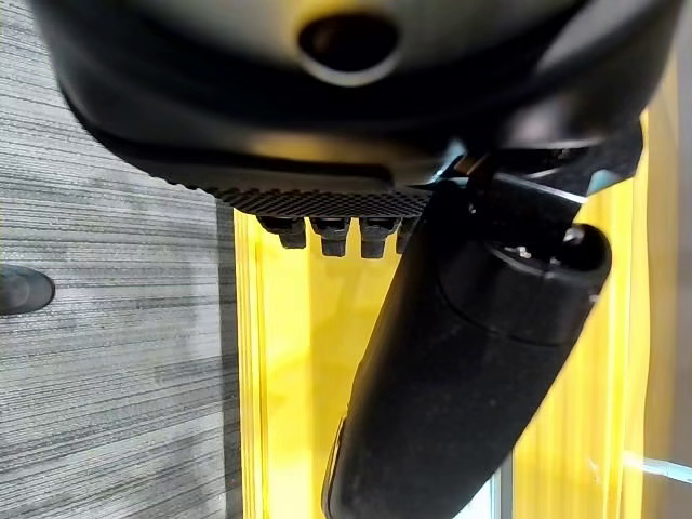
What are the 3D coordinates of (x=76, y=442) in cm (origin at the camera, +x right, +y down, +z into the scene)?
(-41.7, 24.7, 47.3)

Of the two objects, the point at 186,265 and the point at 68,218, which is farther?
the point at 186,265

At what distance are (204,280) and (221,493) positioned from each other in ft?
1.330

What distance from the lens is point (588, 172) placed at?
60 millimetres

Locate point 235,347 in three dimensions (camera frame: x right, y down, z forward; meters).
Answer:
(-0.245, 0.144, 0.631)

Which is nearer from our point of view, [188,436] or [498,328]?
[498,328]

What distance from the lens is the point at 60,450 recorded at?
460 millimetres

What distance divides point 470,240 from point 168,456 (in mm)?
684

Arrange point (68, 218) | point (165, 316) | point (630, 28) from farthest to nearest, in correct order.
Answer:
1. point (165, 316)
2. point (68, 218)
3. point (630, 28)

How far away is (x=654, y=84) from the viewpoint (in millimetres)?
49

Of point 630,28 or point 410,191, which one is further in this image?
point 410,191

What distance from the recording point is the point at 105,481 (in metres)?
0.496

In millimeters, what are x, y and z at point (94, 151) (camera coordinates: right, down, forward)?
(-396, -179, 481)

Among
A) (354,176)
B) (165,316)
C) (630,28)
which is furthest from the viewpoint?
(165,316)

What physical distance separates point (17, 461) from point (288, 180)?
2.101 feet

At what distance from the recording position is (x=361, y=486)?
0.300 ft

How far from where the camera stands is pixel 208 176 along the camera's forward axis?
0.062m

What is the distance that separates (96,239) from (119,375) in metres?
0.210

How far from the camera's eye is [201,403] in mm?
592

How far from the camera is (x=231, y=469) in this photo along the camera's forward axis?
2.080 feet

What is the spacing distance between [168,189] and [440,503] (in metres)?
0.608

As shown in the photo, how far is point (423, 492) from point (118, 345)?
577 mm

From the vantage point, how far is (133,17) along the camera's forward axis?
0.039 meters
